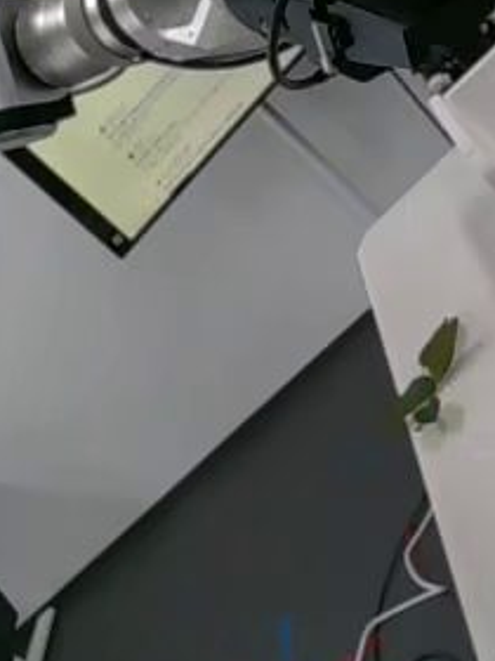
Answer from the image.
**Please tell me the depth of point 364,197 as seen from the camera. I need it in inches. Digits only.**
105.3

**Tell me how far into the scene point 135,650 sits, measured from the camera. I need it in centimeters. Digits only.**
267.7

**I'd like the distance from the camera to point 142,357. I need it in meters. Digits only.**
2.905

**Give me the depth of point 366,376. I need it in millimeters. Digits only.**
2645

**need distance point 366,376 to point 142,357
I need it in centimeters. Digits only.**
70.8

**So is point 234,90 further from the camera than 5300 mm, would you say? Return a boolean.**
false

